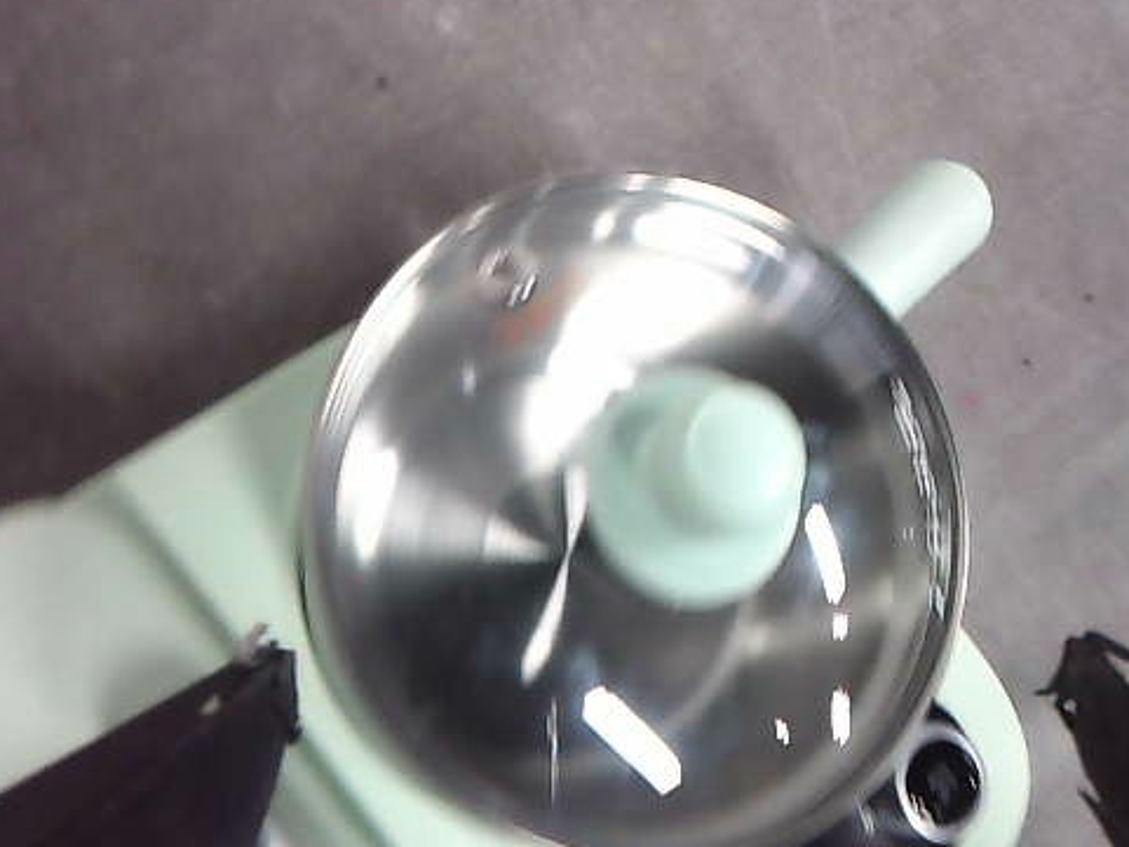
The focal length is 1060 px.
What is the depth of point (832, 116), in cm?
47.7
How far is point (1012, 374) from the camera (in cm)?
47.4
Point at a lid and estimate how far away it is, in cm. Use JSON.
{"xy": [639, 547], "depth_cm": 21.8}
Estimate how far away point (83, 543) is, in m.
0.250
